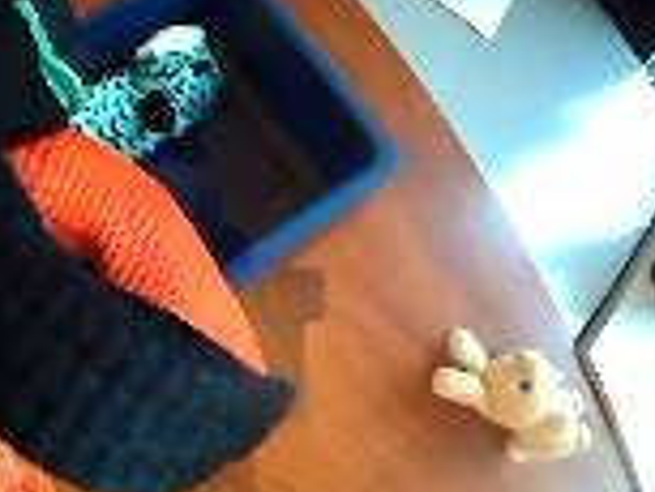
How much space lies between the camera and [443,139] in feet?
1.036

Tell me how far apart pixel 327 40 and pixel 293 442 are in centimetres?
39.2

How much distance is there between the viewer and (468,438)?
259 mm

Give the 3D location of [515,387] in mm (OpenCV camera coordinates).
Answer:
(153, 119, 223)

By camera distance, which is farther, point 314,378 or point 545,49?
point 545,49

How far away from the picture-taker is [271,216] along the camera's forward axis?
0.262m

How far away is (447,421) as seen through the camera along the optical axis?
0.856 feet

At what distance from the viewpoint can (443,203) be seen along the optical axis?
0.992 feet

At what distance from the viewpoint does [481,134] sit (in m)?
0.325

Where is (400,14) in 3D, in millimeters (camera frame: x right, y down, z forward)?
(75, -293, 350)

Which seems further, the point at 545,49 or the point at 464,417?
the point at 545,49

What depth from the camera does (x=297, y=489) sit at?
0.234 meters

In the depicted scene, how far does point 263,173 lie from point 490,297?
240 millimetres

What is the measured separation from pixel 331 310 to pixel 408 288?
0.072 m

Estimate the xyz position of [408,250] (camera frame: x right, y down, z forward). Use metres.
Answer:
(0.073, 0.003, 0.289)

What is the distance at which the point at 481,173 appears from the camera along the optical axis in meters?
0.315

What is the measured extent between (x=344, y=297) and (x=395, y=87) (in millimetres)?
224

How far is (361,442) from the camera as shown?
0.250 m

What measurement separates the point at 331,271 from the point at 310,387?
9.9cm

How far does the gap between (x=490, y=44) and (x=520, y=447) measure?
492mm
